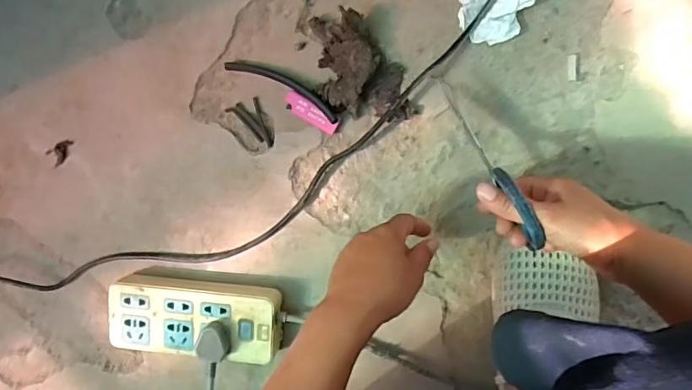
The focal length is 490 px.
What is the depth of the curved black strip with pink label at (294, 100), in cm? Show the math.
Opposite edges: (227, 61), (335, 131)
Actual size ≈ 13.7 cm
Size in the image = √((335 − 227)² + (131 − 61)²) = 129 px
Depth = focal length × actual size ÷ size in the image = 490 × 13.7 ÷ 129 = 52.0 cm
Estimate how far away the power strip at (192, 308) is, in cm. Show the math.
Opposite edges: (107, 309), (282, 328)
Actual size ≈ 19.7 cm
Size in the image = √((282 − 107)² + (328 − 309)²) = 176 px
Depth = focal length × actual size ÷ size in the image = 490 × 19.7 ÷ 176 = 54.8 cm
